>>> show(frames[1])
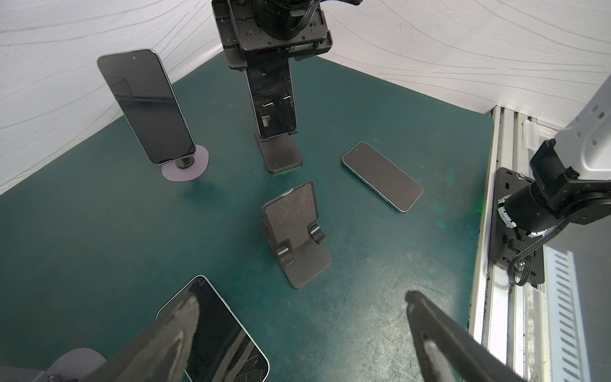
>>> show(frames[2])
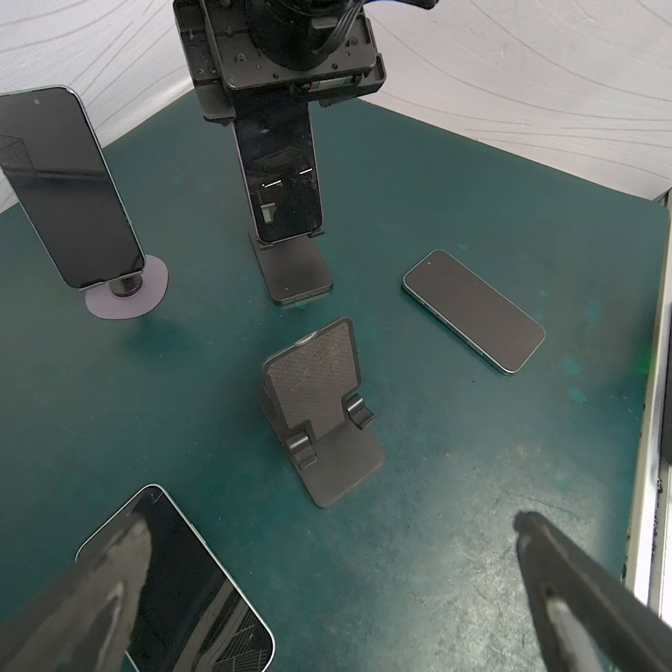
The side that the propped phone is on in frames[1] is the left.
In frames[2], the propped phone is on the left.
